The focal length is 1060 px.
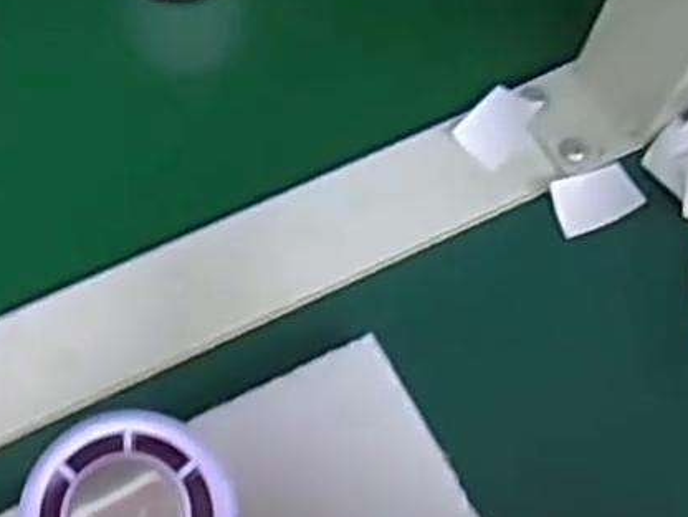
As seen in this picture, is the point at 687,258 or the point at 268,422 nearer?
the point at 268,422

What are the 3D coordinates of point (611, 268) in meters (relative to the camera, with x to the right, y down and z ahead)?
(0.090, 0.003, 0.375)

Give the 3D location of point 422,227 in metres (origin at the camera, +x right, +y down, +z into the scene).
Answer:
(0.027, -0.011, 0.375)

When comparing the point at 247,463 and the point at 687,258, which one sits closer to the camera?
the point at 247,463

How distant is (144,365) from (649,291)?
17.1 centimetres

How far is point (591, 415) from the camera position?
1.167 feet

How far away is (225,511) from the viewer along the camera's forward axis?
0.889ft

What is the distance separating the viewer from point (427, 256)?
0.372 metres

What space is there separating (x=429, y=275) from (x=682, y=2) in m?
0.117

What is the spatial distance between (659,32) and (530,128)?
2.23 inches

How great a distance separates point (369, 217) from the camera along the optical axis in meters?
0.373

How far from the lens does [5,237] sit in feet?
1.909

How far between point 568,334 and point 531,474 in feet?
0.169

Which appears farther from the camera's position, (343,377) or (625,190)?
(625,190)

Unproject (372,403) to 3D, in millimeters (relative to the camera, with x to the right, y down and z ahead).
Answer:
(9, 46, 340)

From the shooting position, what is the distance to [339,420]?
1.110ft

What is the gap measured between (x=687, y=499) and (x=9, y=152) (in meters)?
0.394

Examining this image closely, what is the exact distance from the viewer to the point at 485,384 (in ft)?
1.174

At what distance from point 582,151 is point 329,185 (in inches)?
3.60

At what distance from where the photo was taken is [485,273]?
37.3 cm

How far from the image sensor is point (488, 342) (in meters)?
0.365
